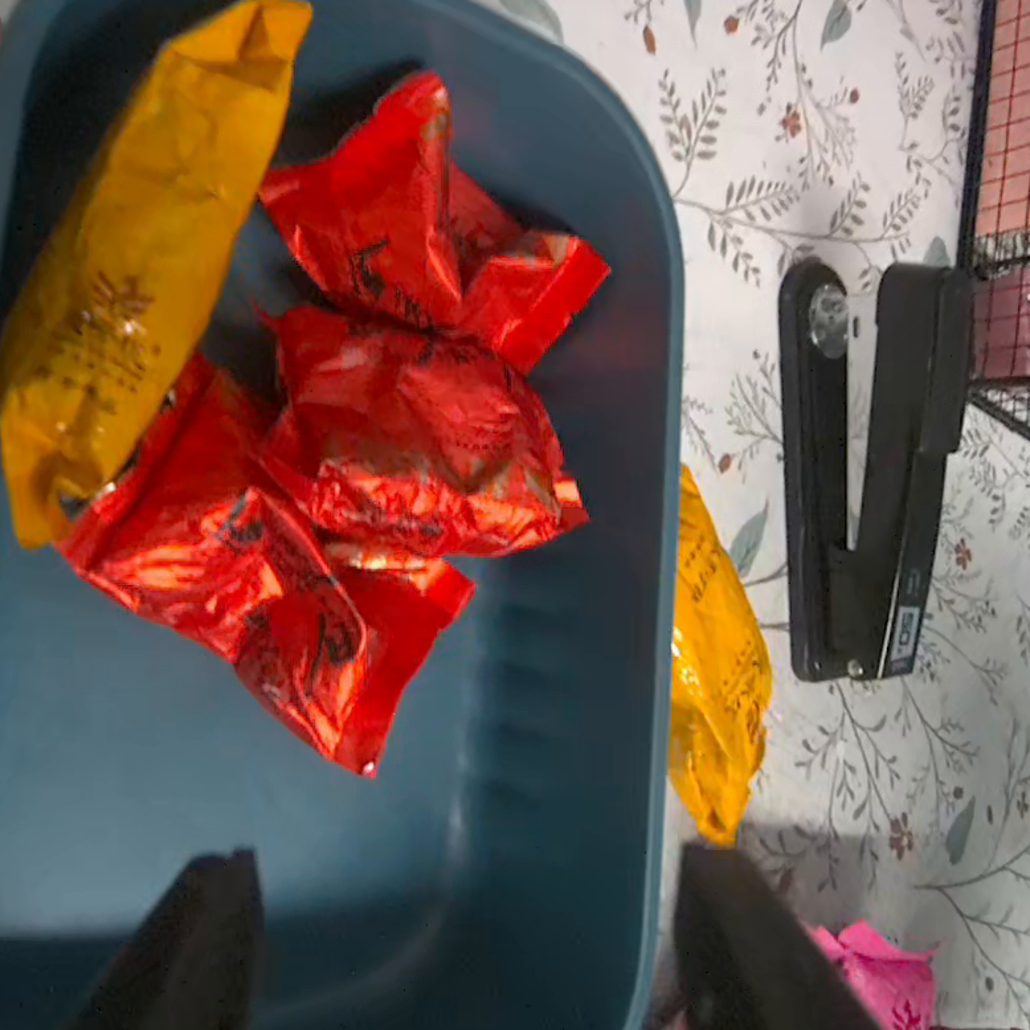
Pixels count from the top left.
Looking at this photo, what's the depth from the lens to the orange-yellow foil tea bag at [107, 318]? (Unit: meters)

0.156 m

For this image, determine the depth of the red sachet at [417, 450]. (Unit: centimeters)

20.5 cm

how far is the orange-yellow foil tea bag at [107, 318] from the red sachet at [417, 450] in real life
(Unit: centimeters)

7.6 cm

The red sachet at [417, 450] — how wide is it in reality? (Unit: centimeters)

5.1 cm

